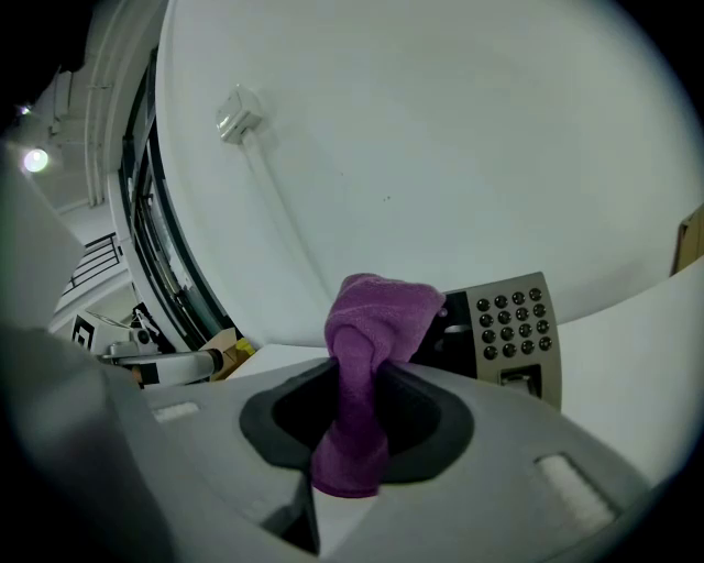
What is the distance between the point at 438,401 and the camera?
0.053 m

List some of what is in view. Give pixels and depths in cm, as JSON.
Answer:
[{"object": "purple cloth", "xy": [374, 330], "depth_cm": 9.7}]

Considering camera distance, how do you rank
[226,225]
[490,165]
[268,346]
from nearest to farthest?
[490,165] → [226,225] → [268,346]

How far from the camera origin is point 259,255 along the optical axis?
0.330m

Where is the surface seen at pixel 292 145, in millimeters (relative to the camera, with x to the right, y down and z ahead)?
(-100, -218, 220)

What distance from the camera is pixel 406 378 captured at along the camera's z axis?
2.87 inches

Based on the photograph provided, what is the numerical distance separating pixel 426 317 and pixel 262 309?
0.409 meters

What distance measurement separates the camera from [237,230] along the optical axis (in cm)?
31.9

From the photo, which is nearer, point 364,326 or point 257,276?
point 364,326

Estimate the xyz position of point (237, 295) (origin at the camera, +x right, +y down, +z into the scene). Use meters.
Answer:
(-0.316, 0.045, 0.398)

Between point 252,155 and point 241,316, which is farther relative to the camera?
point 241,316

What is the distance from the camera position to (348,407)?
84 mm

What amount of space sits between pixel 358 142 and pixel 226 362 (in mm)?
595

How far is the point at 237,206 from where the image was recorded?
29.5 centimetres

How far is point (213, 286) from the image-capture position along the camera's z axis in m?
0.414

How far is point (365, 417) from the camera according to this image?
82 millimetres

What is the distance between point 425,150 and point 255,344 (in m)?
0.627

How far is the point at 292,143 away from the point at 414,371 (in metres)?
0.332
